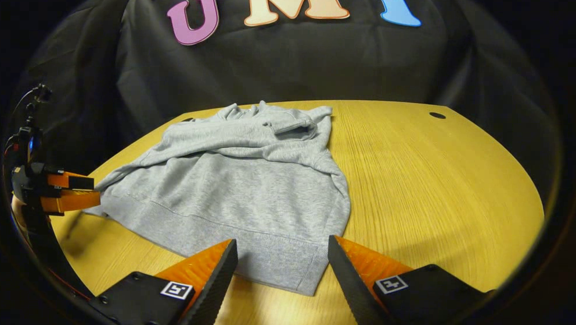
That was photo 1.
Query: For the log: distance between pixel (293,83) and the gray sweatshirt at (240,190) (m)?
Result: 0.548
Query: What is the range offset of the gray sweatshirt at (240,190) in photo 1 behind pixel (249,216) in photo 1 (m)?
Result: 0.047
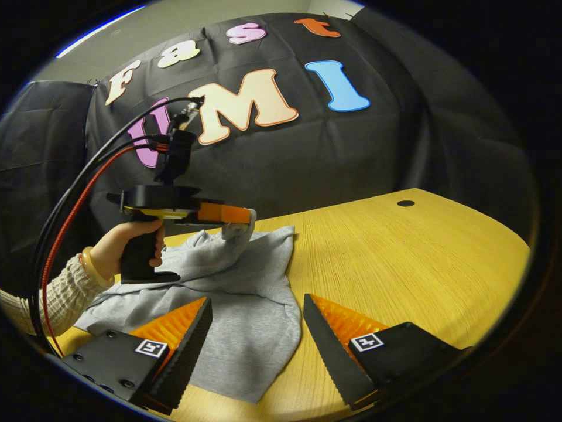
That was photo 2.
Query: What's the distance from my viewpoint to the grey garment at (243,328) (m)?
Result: 0.196
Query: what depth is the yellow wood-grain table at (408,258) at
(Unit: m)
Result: 0.260
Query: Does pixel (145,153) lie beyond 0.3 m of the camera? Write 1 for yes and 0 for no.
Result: 1
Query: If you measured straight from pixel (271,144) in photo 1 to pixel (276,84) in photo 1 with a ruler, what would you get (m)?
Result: 0.436
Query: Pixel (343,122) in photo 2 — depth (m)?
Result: 0.600
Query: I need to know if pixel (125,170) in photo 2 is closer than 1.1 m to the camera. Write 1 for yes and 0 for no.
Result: 1
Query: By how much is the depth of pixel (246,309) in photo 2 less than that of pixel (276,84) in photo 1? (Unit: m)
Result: 0.413
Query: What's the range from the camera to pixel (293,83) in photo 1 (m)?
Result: 0.638
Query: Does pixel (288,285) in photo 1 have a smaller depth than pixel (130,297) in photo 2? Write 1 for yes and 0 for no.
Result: 1
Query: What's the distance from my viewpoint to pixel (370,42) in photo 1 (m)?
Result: 0.484
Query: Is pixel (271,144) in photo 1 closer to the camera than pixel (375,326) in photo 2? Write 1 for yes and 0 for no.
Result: 0
